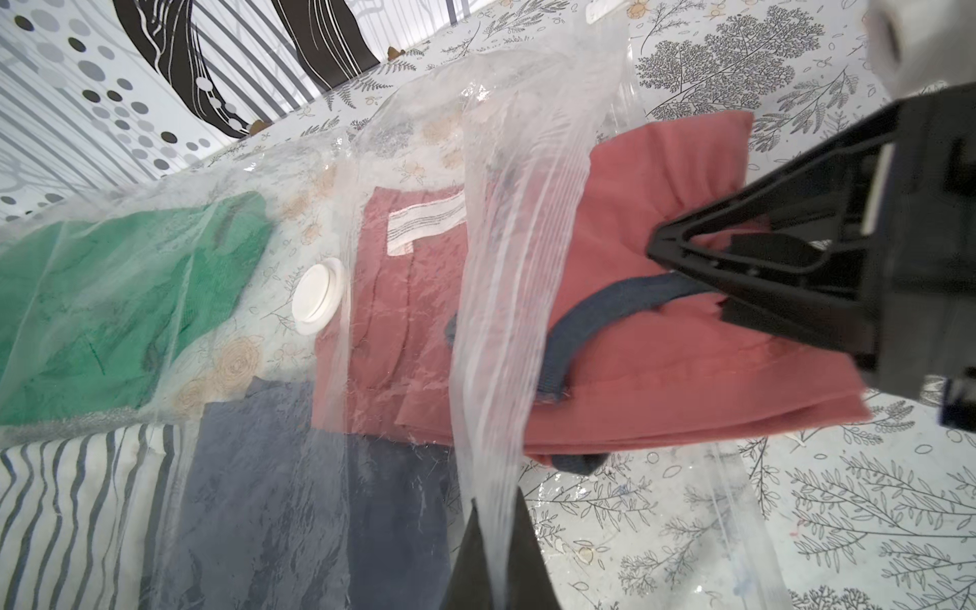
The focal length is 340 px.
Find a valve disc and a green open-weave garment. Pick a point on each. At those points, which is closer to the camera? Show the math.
Valve disc: pixel (317, 297), depth ≈ 23.5 cm
Green open-weave garment: pixel (107, 297), depth ≈ 28.4 cm
Depths: 23.5 < 28.4
Closer: valve disc
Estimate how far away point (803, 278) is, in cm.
9.8
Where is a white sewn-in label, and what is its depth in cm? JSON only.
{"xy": [426, 222], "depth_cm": 25.3}
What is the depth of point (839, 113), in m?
0.25
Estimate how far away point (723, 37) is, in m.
0.29
